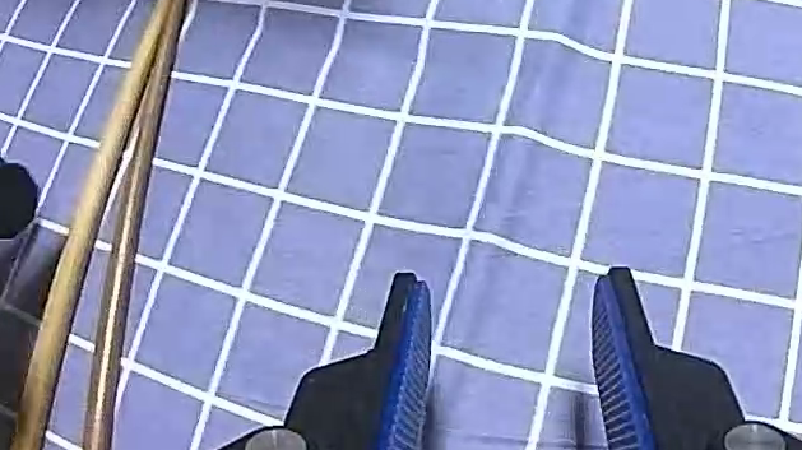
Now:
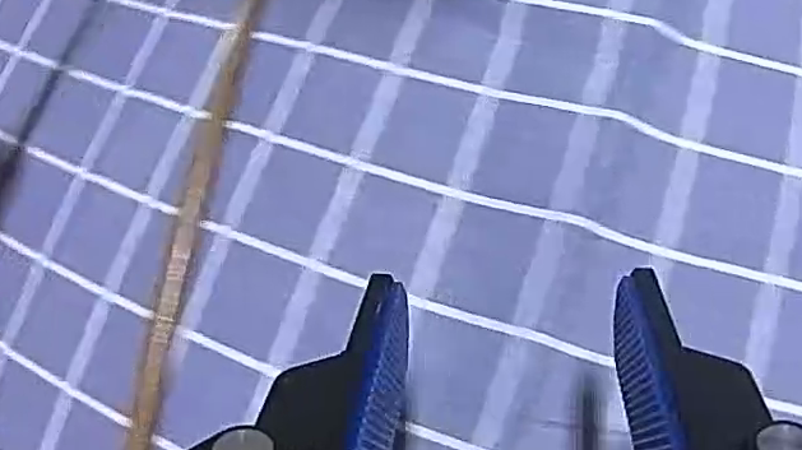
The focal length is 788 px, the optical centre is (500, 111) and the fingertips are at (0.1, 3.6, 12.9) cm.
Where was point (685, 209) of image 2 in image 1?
[599, 220]
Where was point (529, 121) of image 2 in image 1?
[445, 144]
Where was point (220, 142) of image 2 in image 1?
[146, 181]
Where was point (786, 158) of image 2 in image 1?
[702, 163]
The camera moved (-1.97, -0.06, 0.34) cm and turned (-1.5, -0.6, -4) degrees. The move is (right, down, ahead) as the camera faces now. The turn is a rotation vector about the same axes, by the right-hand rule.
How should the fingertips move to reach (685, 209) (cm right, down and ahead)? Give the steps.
Match in image 1: (599, 220)
Lens distortion: small
With the camera's turn undone = (599, 220) rotated by (1.5, 0.6, 4) degrees = (600, 206)
Shift in x = 600 - 685 = -85 px
Pixels from centre = 600 - 500 = 100 px
Depth = (focal length * move right - pixels from centre * move ahead) / shift = (788 * (-1.97) - 100 * 0.34) / (-85) = (-1552.36 - 34) / (-85) = -1586.36 / (-85) = 18.7 cm
Right of the camera: about 4.5 cm
Down from the camera: about 2.4 cm
From the fingertips = (right, down, depth) - fingertips = (4.5, 2.4, 18.7) - (0.1, 3.6, 12.9) = (4.4, -1.2, 5.8) cm
Would closing now pinch that exact spot? no
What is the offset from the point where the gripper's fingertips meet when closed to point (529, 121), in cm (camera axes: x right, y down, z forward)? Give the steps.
Match in image 1: (445, 144)
Lens distortion: small
With the camera's turn undone = (445, 144) rotated by (1.5, 0.6, 4) degrees = (452, 120)
Shift in x = 452 - 529 = -77 px
Pixels from centre = 452 - 500 = -48 px
Depth = (focal length * move right - pixels from centre * move ahead) / shift = (788 * (-1.97) - (-48) * 0.34) / (-77) = (-1552.36 - (-16.32)) / (-77) = -1536.04 / (-77) = 19.9 cm
Right of the camera = (x - centre x) * depth / focal length = (529 - 500) * 19.9 / 788 = 0.7 cm
Down from the camera = (y - centre y) * depth / focal length = (121 - 111) * 19.9 / 788 = 0.3 cm
From the fingertips = (right, down, depth) - fingertips = (0.7, 0.3, 19.9) - (0.1, 3.6, 12.9) = (0.6, -3.3, 7.0) cm
Would closing now pinch that exact spot? no
